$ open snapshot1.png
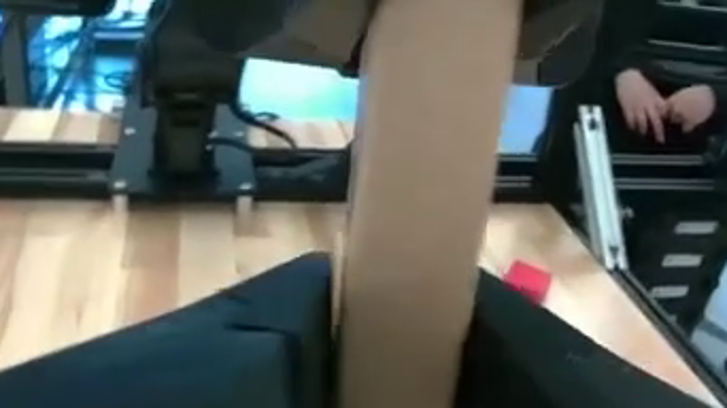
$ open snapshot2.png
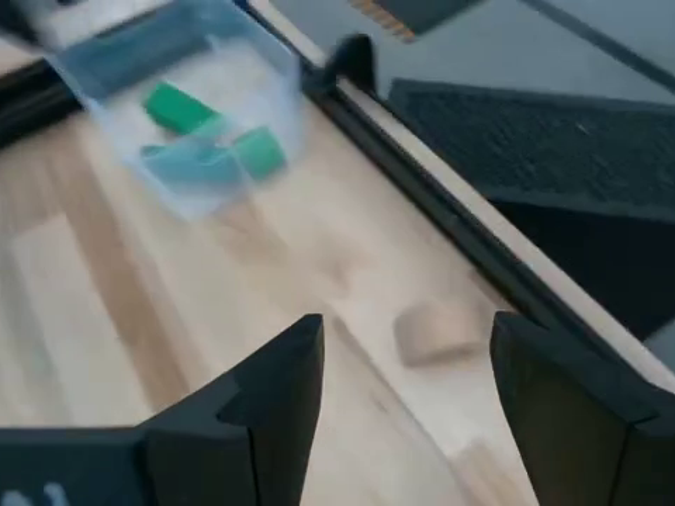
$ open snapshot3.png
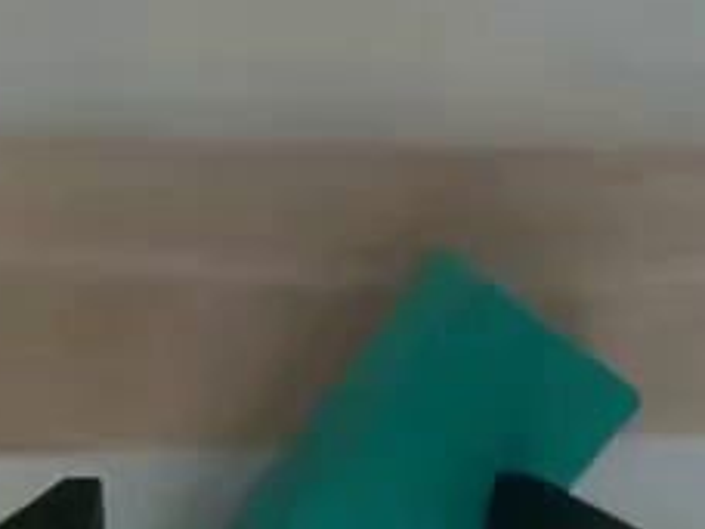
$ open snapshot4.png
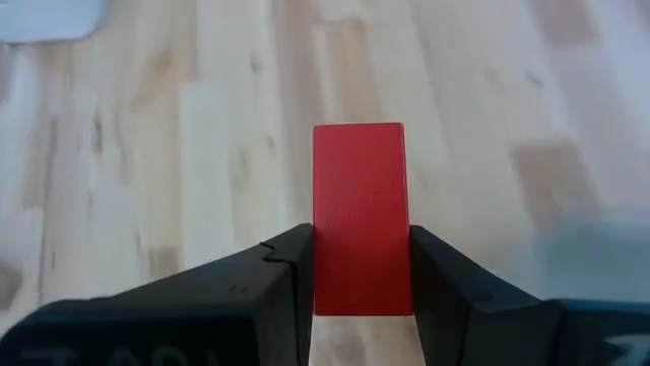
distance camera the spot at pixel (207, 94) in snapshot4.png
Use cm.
29.4
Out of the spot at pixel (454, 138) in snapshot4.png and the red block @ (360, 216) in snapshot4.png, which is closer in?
red block @ (360, 216) in snapshot4.png
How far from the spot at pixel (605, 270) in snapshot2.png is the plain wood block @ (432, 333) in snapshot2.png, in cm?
57.3
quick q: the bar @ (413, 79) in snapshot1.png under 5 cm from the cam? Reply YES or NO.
NO
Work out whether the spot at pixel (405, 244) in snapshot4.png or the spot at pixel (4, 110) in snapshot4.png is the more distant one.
spot at pixel (4, 110) in snapshot4.png
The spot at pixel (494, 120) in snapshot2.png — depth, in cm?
72.6
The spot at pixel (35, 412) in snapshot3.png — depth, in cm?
11.2
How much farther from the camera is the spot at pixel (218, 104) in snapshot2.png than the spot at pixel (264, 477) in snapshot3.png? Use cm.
29.5
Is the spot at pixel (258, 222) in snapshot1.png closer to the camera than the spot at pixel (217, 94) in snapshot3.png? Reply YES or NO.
NO
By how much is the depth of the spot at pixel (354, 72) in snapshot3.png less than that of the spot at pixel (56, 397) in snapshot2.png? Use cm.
19.4
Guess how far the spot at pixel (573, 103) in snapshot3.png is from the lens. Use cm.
11.1
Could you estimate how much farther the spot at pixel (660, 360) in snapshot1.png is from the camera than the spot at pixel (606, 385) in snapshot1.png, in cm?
45.7
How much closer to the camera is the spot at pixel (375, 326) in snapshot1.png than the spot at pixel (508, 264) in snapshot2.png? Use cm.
20.7
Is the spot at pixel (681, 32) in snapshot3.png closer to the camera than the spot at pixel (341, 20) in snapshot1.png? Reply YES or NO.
NO
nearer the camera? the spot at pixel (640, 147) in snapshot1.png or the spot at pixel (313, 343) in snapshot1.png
spot at pixel (313, 343) in snapshot1.png
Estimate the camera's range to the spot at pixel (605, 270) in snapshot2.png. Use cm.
71.8
